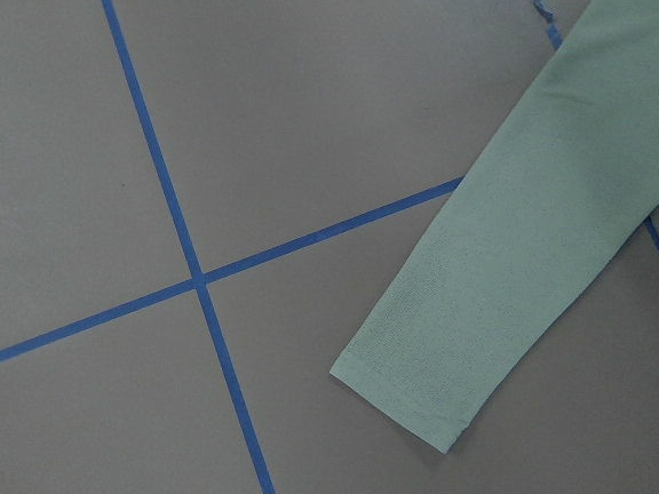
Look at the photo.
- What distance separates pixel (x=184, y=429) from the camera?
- about 461 millimeters
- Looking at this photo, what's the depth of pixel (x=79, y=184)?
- about 502 millimeters
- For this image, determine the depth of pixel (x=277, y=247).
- about 487 millimeters
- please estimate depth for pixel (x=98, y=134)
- about 511 millimeters
